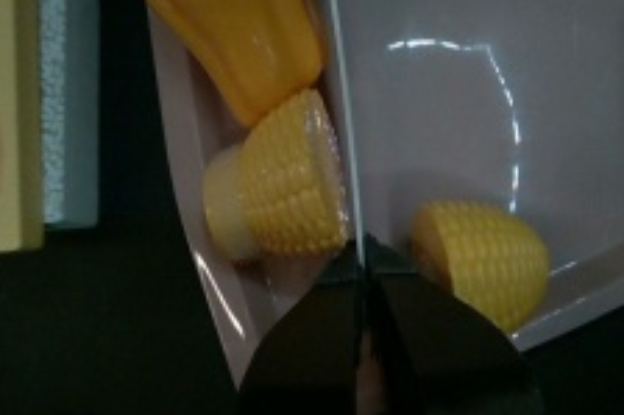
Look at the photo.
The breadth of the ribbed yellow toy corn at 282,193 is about 0.04 metres.
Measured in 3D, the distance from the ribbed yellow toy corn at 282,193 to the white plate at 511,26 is 0.09 metres.
